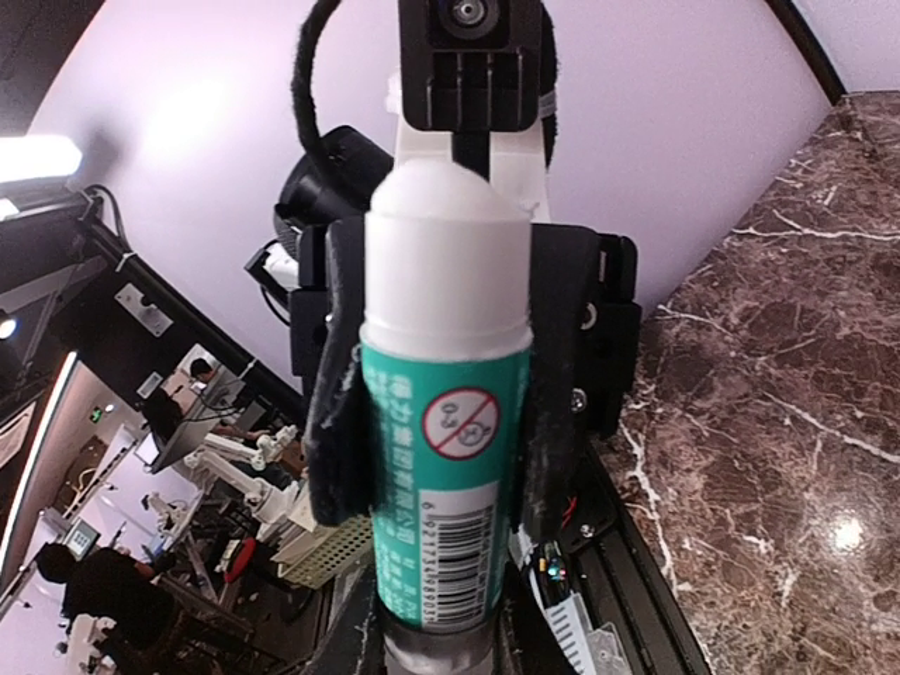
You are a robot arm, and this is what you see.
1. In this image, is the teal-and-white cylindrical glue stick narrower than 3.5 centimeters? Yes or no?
Yes.
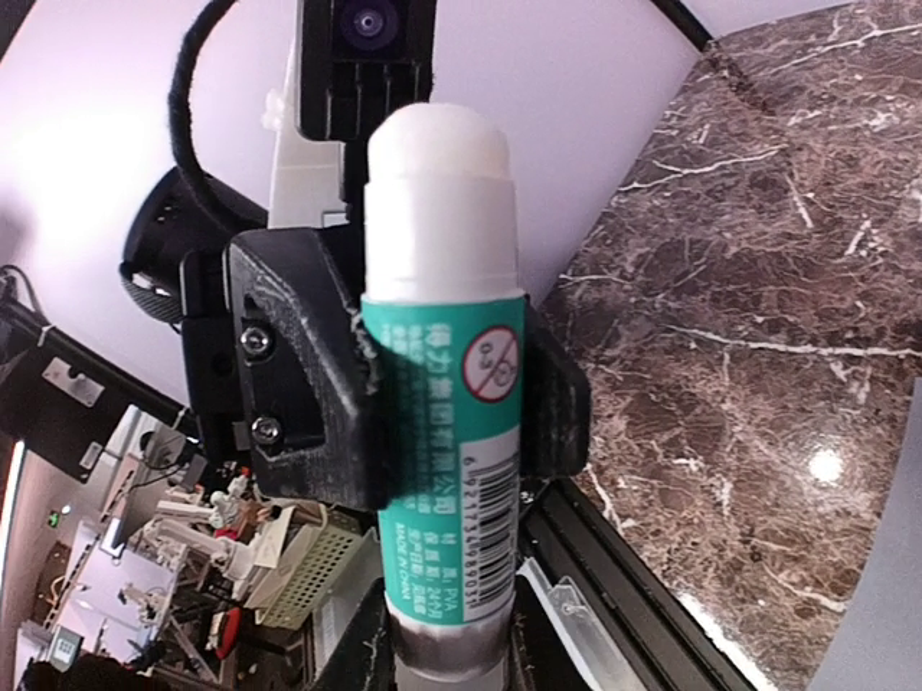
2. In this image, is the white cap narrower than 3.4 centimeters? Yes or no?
Yes.
